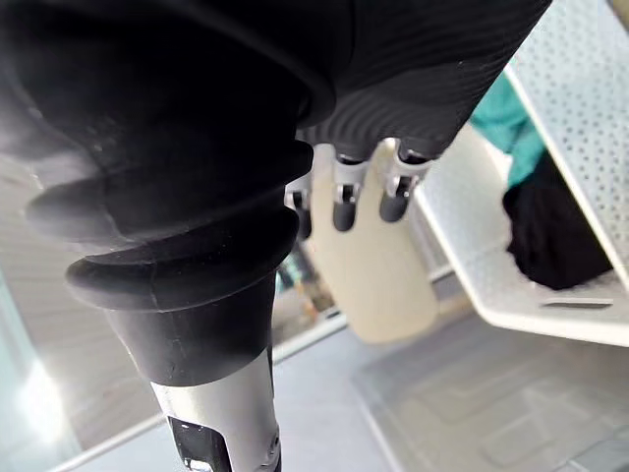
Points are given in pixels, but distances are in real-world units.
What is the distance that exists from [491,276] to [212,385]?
1.726 feet

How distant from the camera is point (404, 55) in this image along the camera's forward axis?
71 mm

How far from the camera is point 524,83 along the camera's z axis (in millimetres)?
262

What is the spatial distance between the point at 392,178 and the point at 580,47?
276 millimetres

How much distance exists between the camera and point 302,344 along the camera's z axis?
30.47 inches

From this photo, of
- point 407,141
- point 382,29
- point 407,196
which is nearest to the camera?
point 382,29

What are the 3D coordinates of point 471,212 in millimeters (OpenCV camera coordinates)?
(271, -60, 489)

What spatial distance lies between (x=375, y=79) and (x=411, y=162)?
0.236 ft

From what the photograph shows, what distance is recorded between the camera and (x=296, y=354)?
30.40 inches

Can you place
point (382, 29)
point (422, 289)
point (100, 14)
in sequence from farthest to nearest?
1. point (422, 289)
2. point (382, 29)
3. point (100, 14)

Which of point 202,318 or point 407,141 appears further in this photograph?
point 407,141

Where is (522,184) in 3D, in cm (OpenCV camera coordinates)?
(30.5, -9.2, 42.0)

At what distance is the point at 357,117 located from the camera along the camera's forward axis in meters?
0.096

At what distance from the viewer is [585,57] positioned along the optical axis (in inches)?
10.46

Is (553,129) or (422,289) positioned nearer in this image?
(553,129)

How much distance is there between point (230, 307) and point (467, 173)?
0.524 m

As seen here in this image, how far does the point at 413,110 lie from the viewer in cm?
9.3

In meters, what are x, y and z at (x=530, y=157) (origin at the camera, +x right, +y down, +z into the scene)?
(0.280, -0.115, 0.371)

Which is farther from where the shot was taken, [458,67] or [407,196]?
[407,196]

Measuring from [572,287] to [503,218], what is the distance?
14.0 cm

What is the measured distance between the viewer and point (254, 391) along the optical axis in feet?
0.270

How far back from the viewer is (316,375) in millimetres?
771
